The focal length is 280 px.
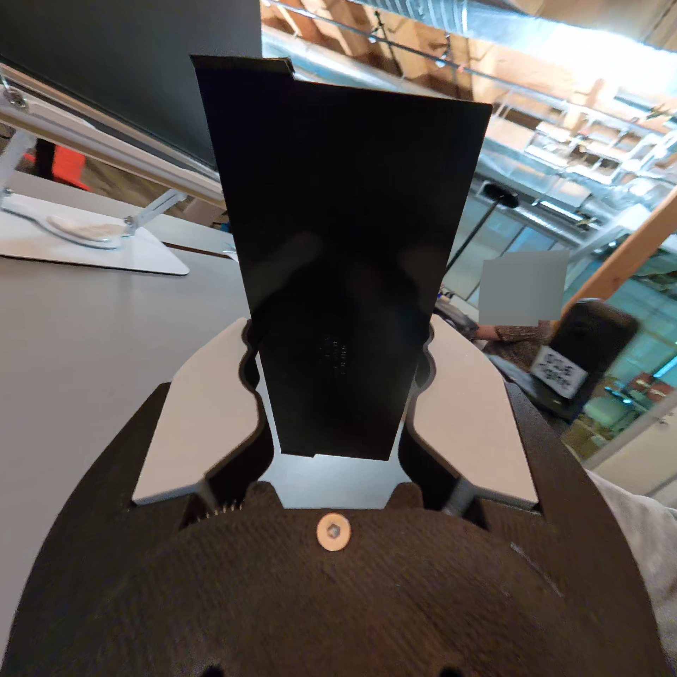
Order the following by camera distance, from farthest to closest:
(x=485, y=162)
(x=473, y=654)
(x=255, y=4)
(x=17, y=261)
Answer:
(x=485, y=162)
(x=255, y=4)
(x=17, y=261)
(x=473, y=654)

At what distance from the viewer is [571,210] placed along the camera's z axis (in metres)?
4.41

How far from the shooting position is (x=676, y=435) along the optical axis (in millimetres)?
2568

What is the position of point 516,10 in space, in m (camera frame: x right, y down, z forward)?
(1.220, -2.244, 1.945)

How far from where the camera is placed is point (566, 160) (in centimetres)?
362.5

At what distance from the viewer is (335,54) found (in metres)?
4.85

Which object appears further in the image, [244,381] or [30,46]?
[30,46]

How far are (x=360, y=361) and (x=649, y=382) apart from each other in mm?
6505

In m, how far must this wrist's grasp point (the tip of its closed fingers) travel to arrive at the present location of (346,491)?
0.18

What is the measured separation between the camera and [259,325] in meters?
0.12

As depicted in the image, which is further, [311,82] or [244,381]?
[244,381]

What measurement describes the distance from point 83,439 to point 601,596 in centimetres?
24.5

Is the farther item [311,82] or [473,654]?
[311,82]

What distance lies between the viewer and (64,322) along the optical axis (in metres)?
0.25

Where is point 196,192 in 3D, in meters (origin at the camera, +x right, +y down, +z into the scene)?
(-0.181, -0.186, 0.361)

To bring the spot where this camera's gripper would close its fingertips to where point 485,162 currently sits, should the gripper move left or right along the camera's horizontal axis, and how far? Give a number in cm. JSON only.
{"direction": "right", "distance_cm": 240.0}

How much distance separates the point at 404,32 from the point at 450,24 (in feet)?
7.19

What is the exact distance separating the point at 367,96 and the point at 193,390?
0.299ft

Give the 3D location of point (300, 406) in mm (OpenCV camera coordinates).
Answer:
(-20, 36, 152)

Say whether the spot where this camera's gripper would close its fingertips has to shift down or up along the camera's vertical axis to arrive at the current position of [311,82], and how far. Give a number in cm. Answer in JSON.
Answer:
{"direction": "up", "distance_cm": 5.1}

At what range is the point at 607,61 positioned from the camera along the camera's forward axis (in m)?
1.88

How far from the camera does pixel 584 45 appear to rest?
1.87 meters

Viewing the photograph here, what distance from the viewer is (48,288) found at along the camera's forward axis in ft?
0.88

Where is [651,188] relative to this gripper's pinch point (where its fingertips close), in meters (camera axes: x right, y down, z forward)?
(3.136, -1.492, 2.698)

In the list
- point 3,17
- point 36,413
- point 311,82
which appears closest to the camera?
point 311,82

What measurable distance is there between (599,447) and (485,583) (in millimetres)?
4790

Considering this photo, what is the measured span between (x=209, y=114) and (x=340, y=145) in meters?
0.03
